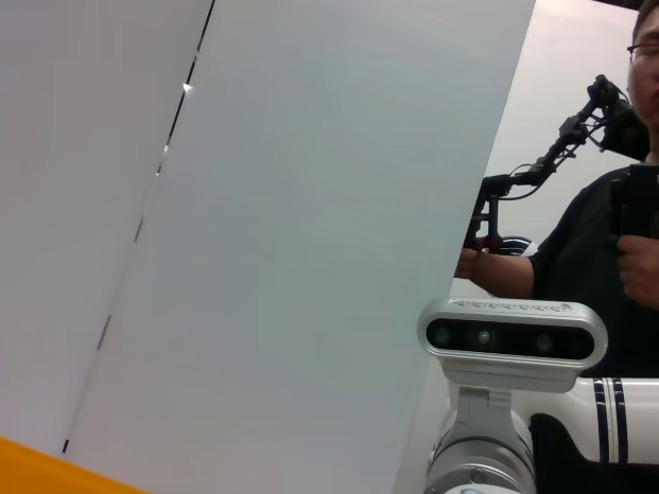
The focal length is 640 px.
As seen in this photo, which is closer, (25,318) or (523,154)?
(25,318)

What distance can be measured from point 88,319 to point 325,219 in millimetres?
304

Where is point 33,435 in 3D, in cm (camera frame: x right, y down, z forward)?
(-32.4, 20.7, 70.9)

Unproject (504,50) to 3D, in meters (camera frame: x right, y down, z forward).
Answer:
(0.215, -0.243, 0.806)

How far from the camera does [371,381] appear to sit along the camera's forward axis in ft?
2.58

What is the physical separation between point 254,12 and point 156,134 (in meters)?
0.20

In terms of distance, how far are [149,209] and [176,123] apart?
11.3 cm

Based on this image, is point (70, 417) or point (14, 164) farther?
point (70, 417)

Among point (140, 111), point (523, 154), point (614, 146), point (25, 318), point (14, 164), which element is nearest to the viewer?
point (14, 164)

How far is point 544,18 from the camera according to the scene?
263.5 centimetres

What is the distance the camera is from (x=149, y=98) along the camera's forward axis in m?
0.73

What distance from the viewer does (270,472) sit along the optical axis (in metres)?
0.78

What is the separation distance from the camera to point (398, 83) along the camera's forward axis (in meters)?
0.81

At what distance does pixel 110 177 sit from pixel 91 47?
6.14 inches

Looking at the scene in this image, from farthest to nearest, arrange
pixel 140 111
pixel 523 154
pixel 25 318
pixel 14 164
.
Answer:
1. pixel 523 154
2. pixel 140 111
3. pixel 25 318
4. pixel 14 164

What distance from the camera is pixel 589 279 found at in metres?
0.95

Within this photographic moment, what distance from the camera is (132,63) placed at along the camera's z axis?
66.3 cm

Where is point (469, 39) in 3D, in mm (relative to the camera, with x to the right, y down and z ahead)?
(173, -257, 808)

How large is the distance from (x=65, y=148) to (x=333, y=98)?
0.34m

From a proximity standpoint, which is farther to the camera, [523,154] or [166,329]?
[523,154]

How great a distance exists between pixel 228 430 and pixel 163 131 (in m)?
0.37

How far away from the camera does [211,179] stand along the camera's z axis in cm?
80.5

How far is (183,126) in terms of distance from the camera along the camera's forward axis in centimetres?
80.8
